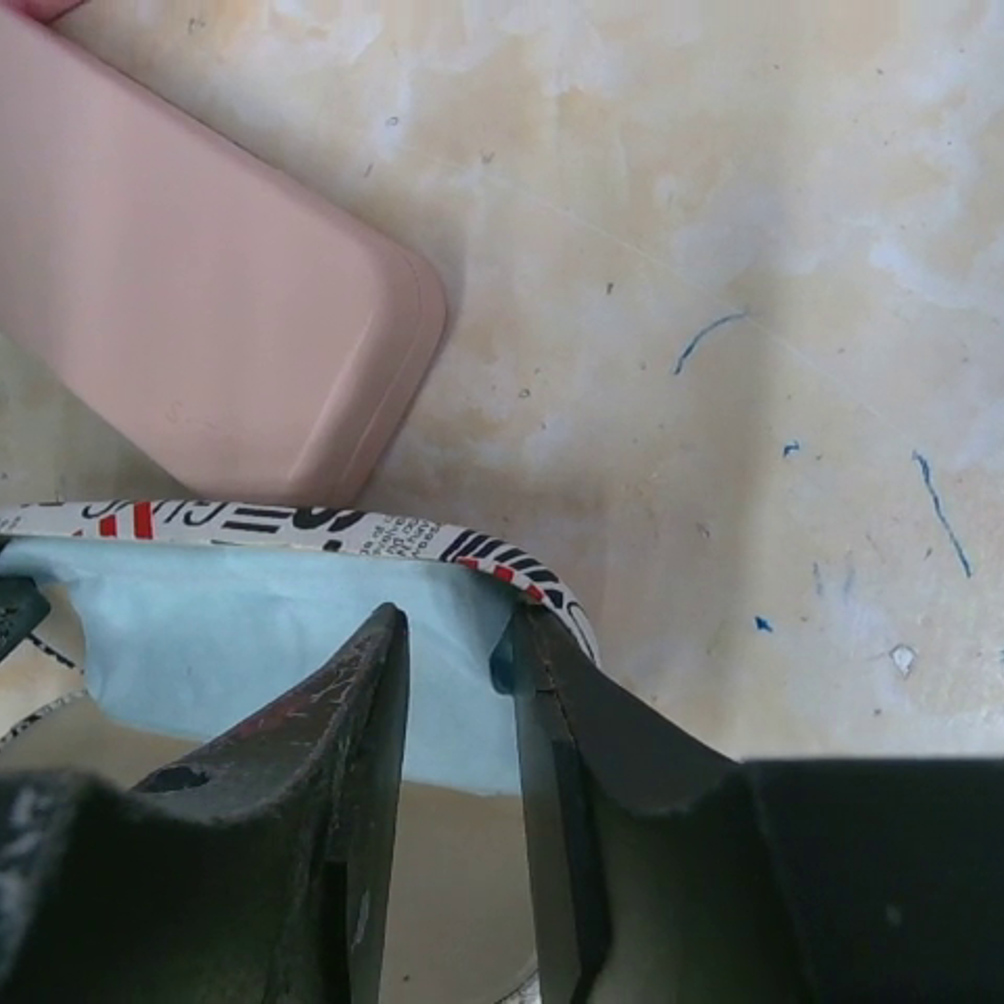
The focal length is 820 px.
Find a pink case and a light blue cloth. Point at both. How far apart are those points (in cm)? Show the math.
Pink case: pixel (249, 333), depth: about 17.2 cm
Light blue cloth: pixel (199, 632), depth: about 20.1 cm
Offset in the image plane: about 7.0 cm
Depth offset = 20.1 - 17.2 = 2.9 cm
Total distance = sqrt(offset in the image plane^2 + depth offset^2) = sqrt(7.0^2 + 2.9^2) = 7.6 cm
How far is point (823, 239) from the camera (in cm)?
15.5
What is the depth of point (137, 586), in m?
0.200
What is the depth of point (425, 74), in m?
0.184
